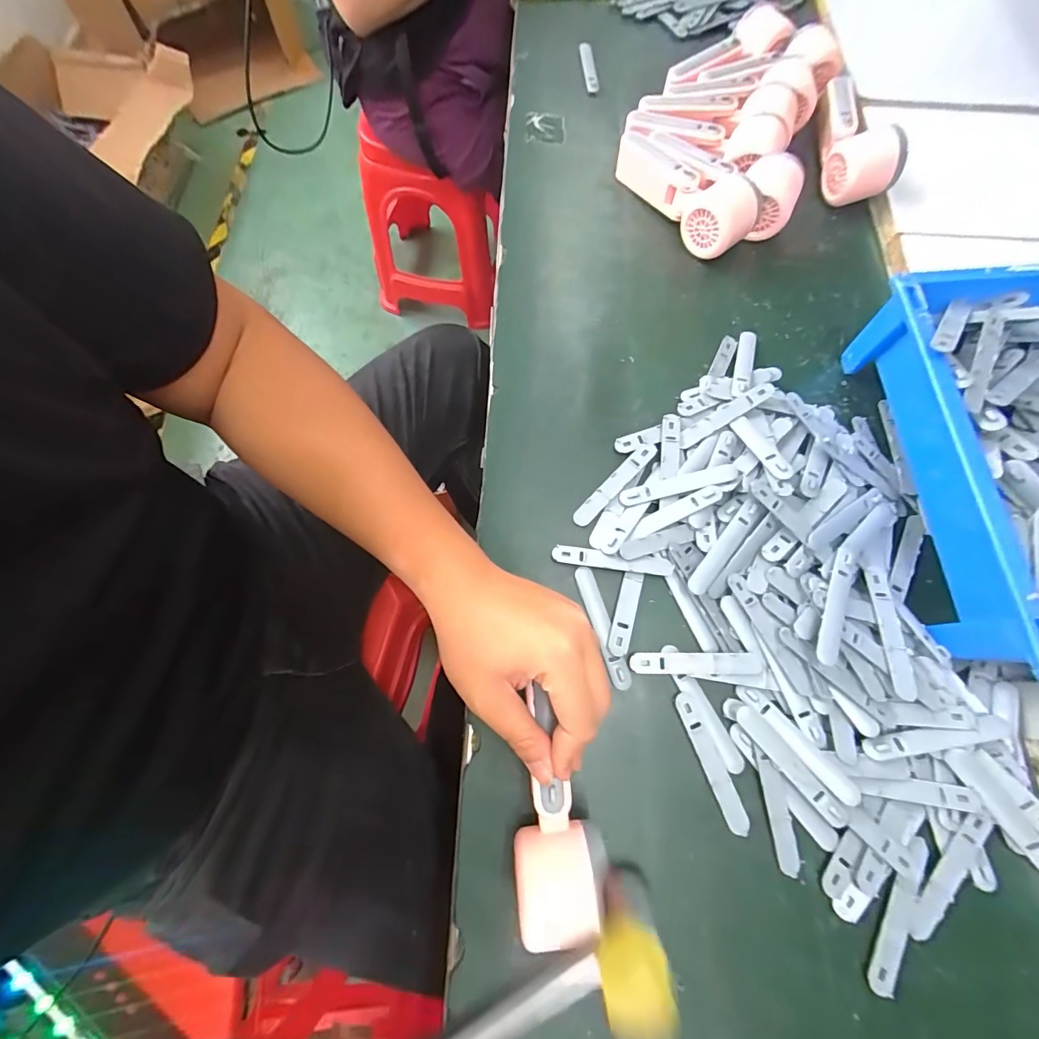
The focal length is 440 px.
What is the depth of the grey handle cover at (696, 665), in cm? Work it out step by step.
Opposite edges: (629, 662), (764, 666)
Real size ≈ 10.0 cm
Size in pixels = √((764 − 629)² + (666 − 662)²) = 135 px
Distance from the camera = focal length × real size ÷ size in pixels = 440 × 10.0 ÷ 135 = 32.6 cm
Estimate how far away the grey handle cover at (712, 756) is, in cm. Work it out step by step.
Opposite edges: (680, 693), (745, 837)
Real size ≈ 11.2 cm
Size in pixels = √((745 − 680)² + (837 − 693)²) = 158 px
Distance from the camera = focal length × real size ÷ size in pixels = 440 × 11.2 ÷ 158 = 31.2 cm
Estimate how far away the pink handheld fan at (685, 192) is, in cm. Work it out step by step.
Opposite edges: (616, 168), (754, 225)
Real size ≈ 15.8 cm
Size in pixels = √((754 − 616)² + (225 − 168)²) = 149 px
Distance from the camera = focal length × real size ÷ size in pixels = 440 × 15.8 ÷ 149 = 46.7 cm
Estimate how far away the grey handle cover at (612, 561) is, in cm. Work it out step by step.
Opposite edges: (551, 553), (673, 567)
Real size ≈ 9.9 cm
Size in pixels = √((673 − 551)² + (567 − 553)²) = 123 px
Distance from the camera = focal length × real size ÷ size in pixels = 440 × 9.9 ÷ 123 = 35.4 cm
